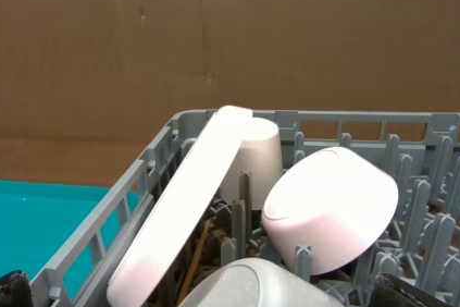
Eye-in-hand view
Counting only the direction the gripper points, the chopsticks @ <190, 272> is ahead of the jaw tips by 18.2 cm.
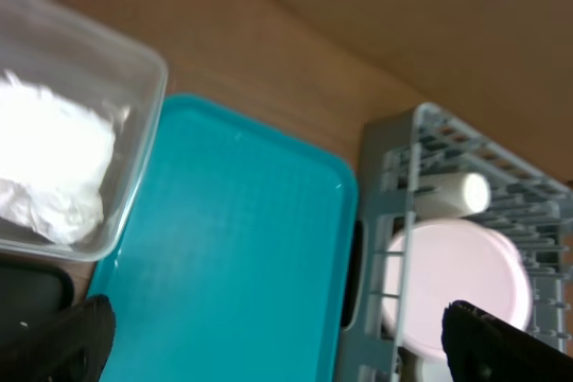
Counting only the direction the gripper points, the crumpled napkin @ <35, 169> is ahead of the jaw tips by 20.7 cm.
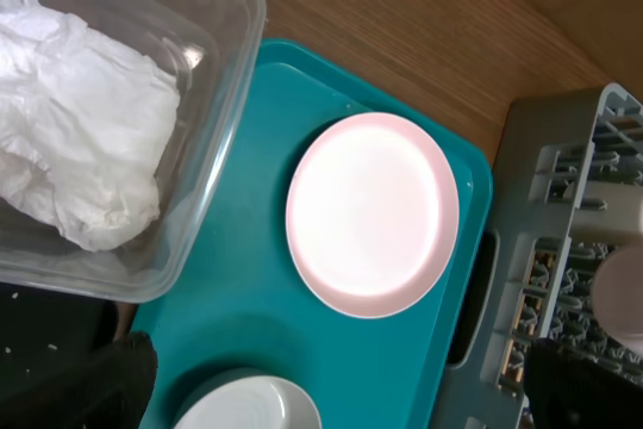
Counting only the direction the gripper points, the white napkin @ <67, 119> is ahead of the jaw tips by 16.1 cm.
